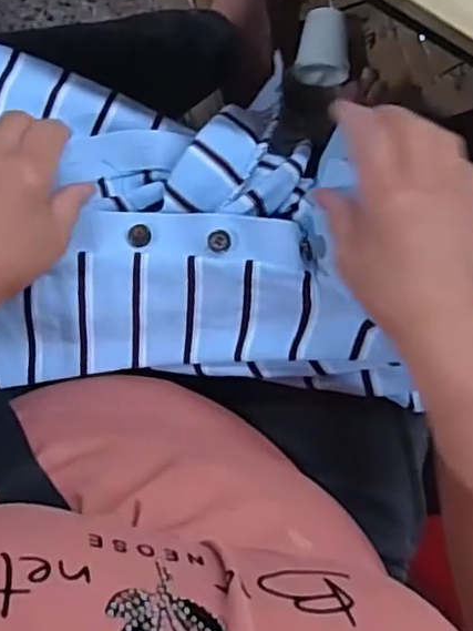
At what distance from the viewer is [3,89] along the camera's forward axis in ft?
1.31

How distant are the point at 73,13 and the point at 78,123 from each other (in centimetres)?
61.5

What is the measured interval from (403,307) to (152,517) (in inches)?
6.09

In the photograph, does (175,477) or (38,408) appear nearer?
(175,477)

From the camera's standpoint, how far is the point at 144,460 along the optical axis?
318mm

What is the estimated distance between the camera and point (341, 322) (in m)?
0.39

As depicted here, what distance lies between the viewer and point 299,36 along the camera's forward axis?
74.6cm

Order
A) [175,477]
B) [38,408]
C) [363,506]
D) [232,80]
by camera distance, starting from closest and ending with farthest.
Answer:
[175,477], [38,408], [363,506], [232,80]

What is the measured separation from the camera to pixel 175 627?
0.719 feet

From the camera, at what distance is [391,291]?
0.34 m

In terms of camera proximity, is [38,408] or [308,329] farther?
[308,329]

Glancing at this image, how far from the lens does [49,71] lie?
1.366 ft

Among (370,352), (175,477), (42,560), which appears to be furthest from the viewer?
(370,352)

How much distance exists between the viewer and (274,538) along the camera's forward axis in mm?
311

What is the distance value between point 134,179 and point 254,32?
34.8cm

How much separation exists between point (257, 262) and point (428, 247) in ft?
0.33

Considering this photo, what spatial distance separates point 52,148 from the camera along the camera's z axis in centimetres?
36.9

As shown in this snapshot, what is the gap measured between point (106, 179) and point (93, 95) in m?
0.06

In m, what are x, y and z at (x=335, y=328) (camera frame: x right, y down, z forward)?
(0.055, 0.006, 0.395)

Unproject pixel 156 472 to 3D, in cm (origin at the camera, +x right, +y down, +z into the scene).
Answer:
(-3.7, 7.0, 31.2)

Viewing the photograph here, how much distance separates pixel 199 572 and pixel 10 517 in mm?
68

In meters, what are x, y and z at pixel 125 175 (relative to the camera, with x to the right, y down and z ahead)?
(-0.071, -0.091, 0.418)

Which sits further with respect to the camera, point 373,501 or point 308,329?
point 373,501
